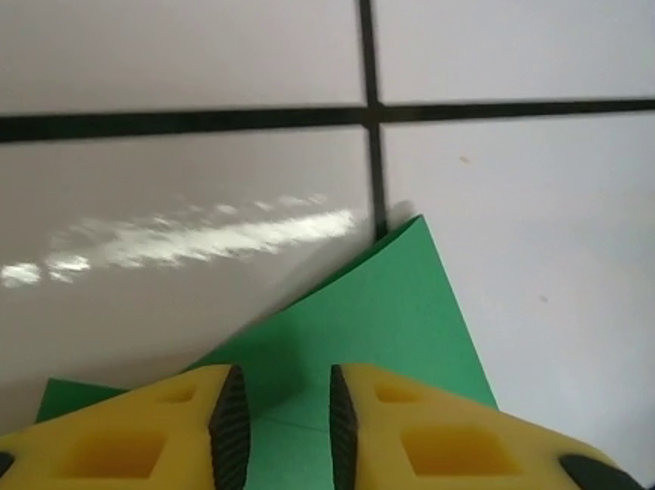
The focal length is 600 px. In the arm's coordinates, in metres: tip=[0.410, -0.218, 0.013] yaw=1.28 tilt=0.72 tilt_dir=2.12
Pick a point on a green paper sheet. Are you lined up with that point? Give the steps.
Green paper sheet: pixel (388, 312)
Going straight down, the gripper lands at: (271, 383)
Offset right in the picture ≈ 0.023 m
Offset up in the picture ≈ 0.010 m
Picture right, in the arm's axes = (cos(yaw), sin(yaw)) = (cos(1.28), sin(1.28)) = (0.287, 0.958)
Picture up, in the arm's axes = (-sin(yaw), cos(yaw)) = (-0.958, 0.287)
Move = offset right × picture right + offset up × picture up = 0.023 × (0.287, 0.958) + 0.010 × (-0.958, 0.287) = (-0.003, 0.025) m
Target = tip + move = (0.410, -0.218) + (-0.003, 0.025) = (0.407, -0.193) m
Distance to move = √((-0.003)² + 0.025²) = 0.025 m
Lined up (within 0.02 m)? 0.025 ≥ 0.02, so no
